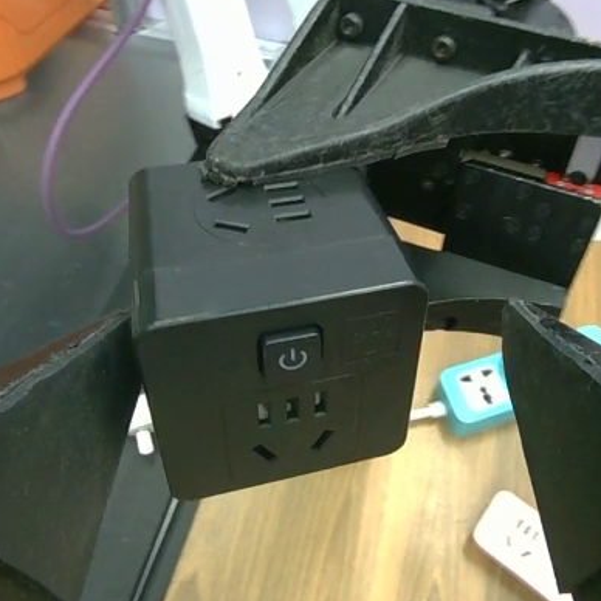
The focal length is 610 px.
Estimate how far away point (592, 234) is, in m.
0.204
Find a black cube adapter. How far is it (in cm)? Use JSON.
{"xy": [278, 299], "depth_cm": 12.0}
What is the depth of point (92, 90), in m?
0.743
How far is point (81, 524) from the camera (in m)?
0.113
